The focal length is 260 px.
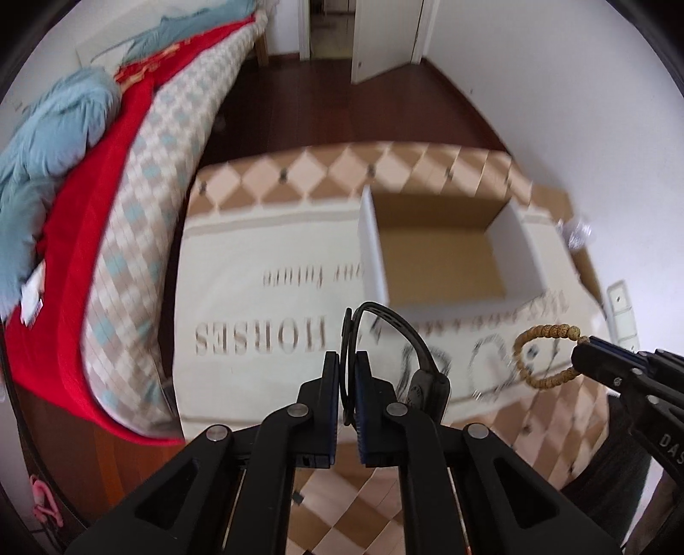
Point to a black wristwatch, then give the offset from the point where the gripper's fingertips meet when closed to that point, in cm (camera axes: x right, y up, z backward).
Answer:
(421, 378), offset (3.7, -0.7, 1.4)

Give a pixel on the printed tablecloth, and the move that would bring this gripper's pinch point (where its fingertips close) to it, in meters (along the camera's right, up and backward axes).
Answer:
(257, 256), offset (-0.098, 0.072, -0.153)

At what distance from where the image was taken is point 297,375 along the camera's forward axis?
0.241 metres

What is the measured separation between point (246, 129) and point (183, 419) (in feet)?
4.072

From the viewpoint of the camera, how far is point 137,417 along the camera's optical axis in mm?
233

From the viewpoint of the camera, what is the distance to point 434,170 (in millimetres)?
345

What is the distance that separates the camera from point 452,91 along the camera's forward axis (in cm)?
122.8

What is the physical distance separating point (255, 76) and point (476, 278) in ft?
6.208

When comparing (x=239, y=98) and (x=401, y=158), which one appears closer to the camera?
(x=401, y=158)

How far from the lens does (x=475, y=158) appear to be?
36.7 centimetres

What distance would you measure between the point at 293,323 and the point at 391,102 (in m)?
1.411

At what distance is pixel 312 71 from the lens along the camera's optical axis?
128.3 cm

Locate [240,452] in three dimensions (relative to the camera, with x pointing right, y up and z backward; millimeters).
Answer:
(-31, -49, -63)

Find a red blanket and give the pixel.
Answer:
[86,256]

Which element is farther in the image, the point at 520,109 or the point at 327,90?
the point at 327,90

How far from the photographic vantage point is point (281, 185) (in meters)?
0.321

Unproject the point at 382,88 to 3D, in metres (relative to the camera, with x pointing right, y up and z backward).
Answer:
(0.229, 1.194, -1.205)

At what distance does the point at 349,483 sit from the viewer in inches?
7.98

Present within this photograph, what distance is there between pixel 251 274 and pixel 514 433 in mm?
353

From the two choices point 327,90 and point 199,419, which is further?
point 327,90
